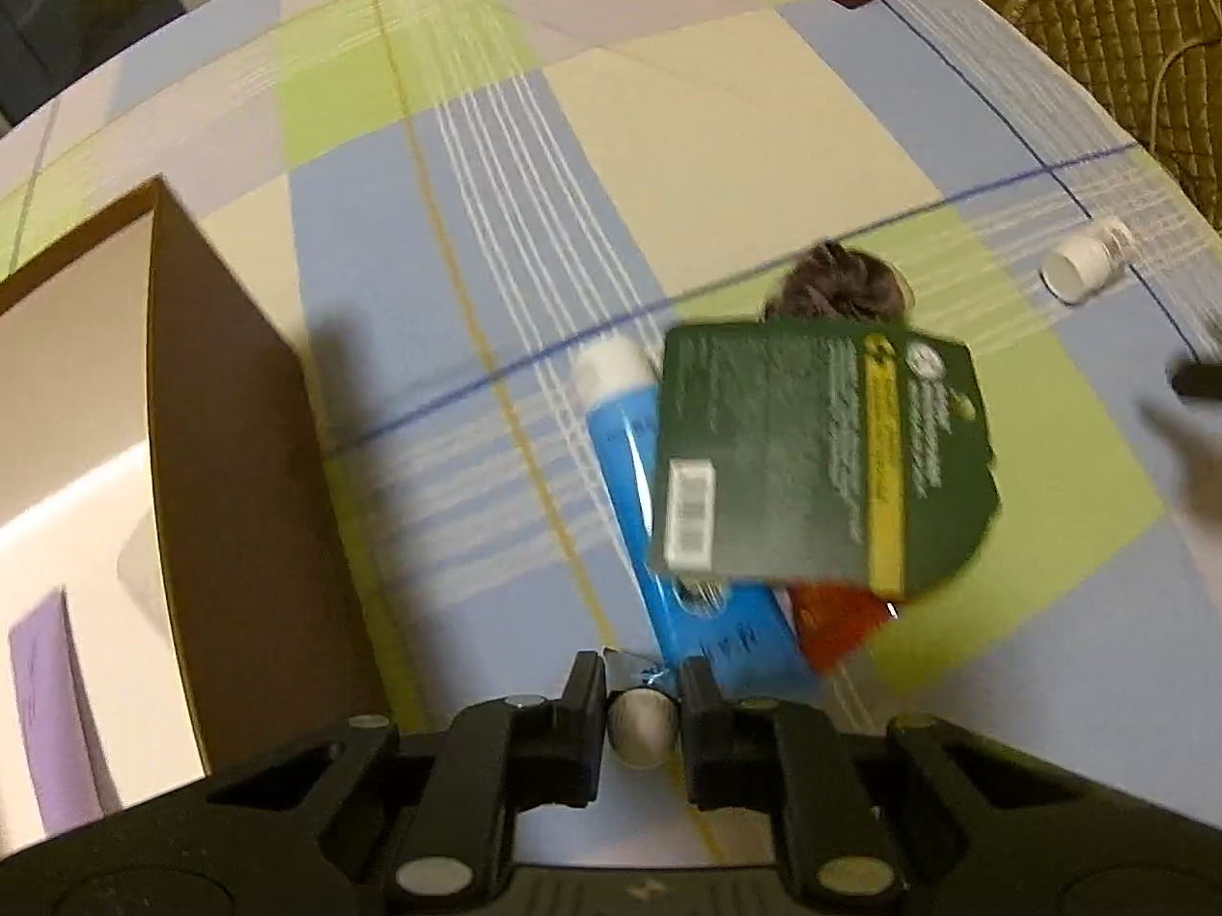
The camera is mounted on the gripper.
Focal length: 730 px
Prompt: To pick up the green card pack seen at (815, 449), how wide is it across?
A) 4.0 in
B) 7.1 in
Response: A)

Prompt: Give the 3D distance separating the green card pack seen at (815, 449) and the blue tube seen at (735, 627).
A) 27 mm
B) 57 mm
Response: B)

